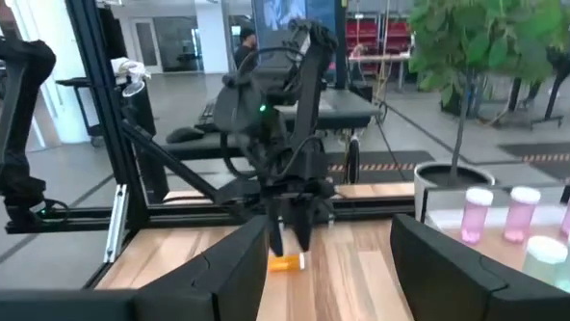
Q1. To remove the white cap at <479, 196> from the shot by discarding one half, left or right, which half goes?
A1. right

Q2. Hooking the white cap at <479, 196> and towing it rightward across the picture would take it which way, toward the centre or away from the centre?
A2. away from the centre

